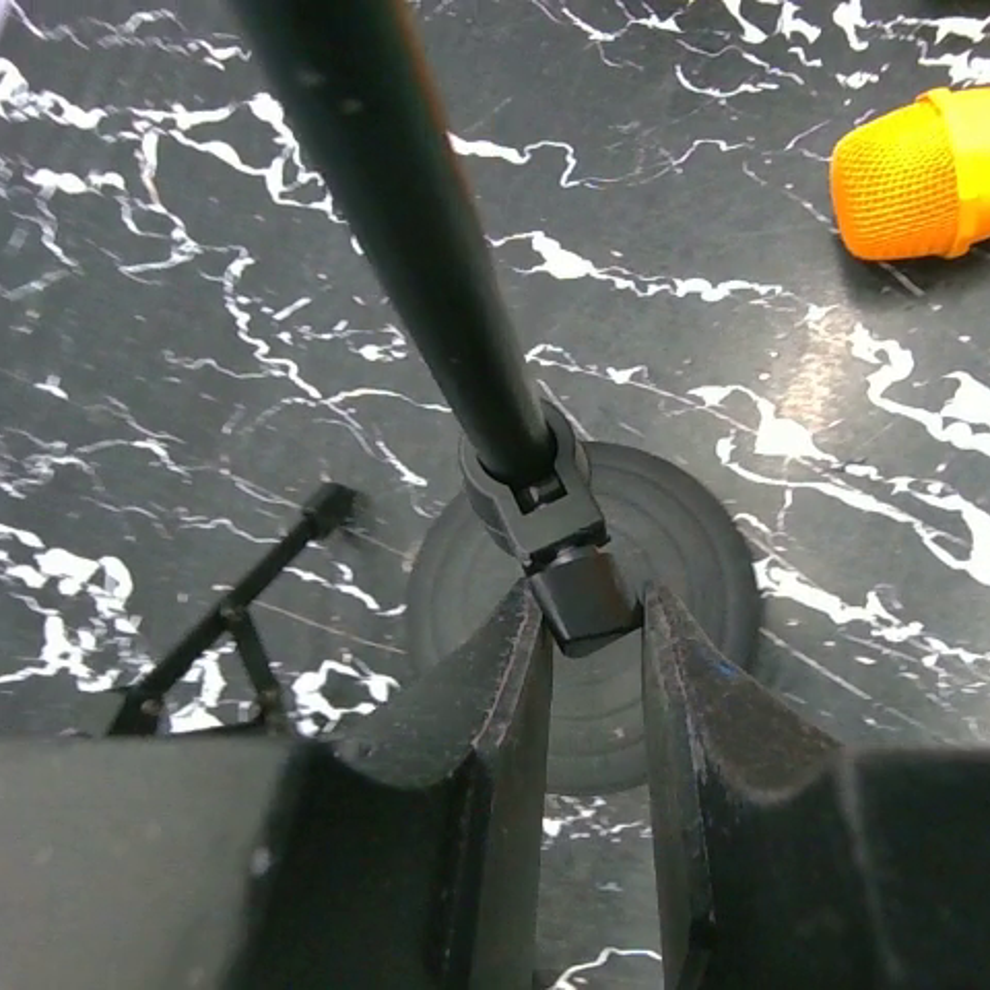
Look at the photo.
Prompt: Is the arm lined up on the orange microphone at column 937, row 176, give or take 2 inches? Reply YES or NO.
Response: NO

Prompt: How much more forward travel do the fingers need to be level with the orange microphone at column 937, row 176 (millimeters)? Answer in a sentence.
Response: The axial distance from the jaws to the orange microphone at column 937, row 176 is 139 millimeters.

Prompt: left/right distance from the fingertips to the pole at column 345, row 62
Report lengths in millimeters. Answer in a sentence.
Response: To line the gripper up with the pole at column 345, row 62, it needs to move 16 millimeters to the left.

